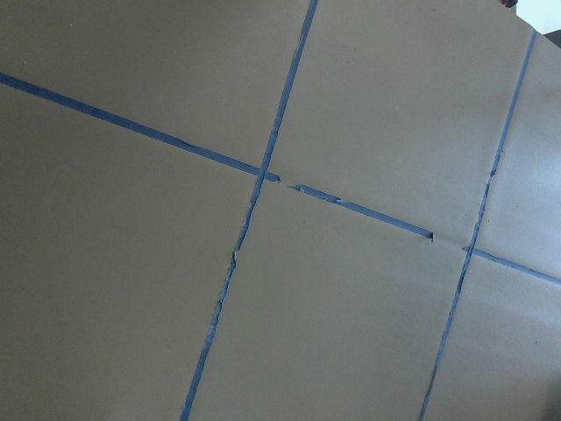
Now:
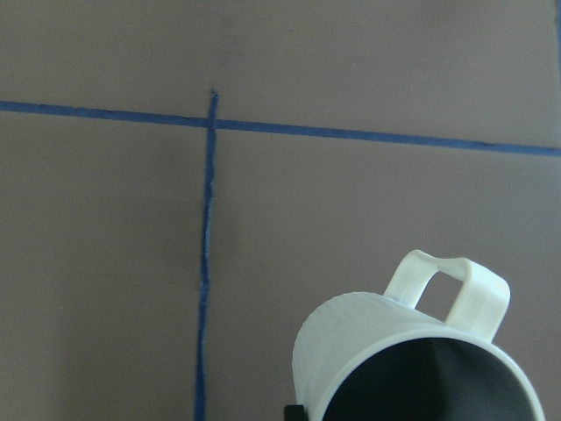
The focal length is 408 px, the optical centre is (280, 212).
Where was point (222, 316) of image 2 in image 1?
out of view
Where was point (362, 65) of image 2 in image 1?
[77, 28]
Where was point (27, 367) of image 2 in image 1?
out of view
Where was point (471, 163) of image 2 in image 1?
[163, 157]
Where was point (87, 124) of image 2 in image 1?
out of view
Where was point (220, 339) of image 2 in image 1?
out of view
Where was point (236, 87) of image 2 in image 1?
out of view
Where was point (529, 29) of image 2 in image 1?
[262, 53]
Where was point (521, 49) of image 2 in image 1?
[248, 69]
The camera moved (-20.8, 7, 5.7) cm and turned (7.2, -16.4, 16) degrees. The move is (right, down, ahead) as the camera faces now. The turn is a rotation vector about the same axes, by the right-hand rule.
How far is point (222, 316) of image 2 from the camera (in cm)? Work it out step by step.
In image 1: out of view, so can't triangulate
Depth ≈ 39.3 cm
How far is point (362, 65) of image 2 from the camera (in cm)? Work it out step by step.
In image 1: (77, 28)
Lens distortion: small
Without the rotation = (77, 28) rotated by (-7.2, 16.4, -16) degrees = (182, 140)
Shift in x = 182 − 362 = -180 px
Pixels from centre = 182 − 280 = -98 px
Depth = (focal length × move right − pixels from centre × move ahead) / shift = (408 × (-20.8) − (-98) × 5.7) / (-180) = (-8486.4 − (-558.6)) / (-180) = -7927.8 / (-180) = 44.0 cm
